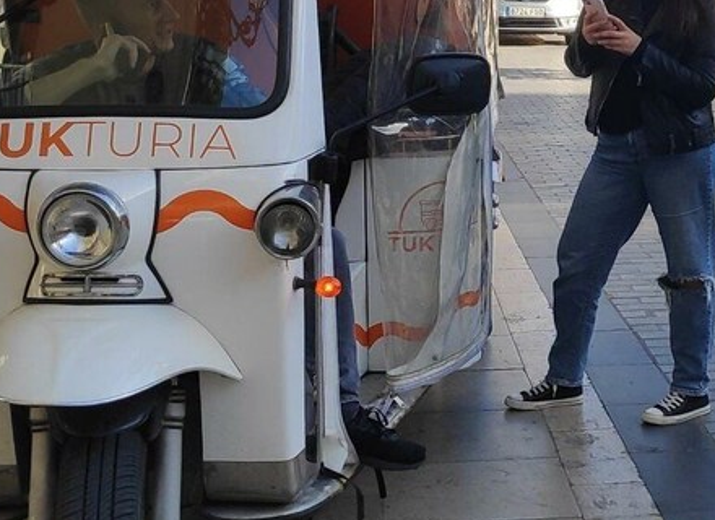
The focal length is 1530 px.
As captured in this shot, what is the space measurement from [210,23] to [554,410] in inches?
100.0

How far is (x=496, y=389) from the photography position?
6344 millimetres

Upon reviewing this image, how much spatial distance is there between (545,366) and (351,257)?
176cm

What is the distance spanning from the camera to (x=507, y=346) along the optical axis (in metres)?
7.01

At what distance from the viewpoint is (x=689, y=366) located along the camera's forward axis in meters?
5.89

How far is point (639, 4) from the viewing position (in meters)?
5.58

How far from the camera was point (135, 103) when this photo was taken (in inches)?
159

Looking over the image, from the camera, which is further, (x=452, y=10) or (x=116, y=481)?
(x=452, y=10)

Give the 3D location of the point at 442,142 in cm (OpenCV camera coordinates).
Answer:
(29, -40, 525)

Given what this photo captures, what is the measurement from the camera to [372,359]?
5.28 metres

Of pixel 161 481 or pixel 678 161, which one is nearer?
pixel 161 481

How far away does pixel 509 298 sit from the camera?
7.92 metres

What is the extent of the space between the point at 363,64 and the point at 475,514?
5.19ft

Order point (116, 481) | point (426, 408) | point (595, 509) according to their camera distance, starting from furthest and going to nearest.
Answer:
point (426, 408) → point (595, 509) → point (116, 481)

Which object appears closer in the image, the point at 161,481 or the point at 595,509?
the point at 161,481

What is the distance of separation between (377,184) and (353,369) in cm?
83

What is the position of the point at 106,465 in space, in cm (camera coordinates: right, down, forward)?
(-60, 49, 363)

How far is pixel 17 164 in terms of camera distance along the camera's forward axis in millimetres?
3935

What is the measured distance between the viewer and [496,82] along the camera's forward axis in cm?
687

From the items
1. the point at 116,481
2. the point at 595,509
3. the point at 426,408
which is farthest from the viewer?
the point at 426,408

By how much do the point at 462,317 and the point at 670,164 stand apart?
94 cm

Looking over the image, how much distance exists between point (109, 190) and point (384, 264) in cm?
166

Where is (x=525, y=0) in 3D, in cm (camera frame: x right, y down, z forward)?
(257, -397, 2339)
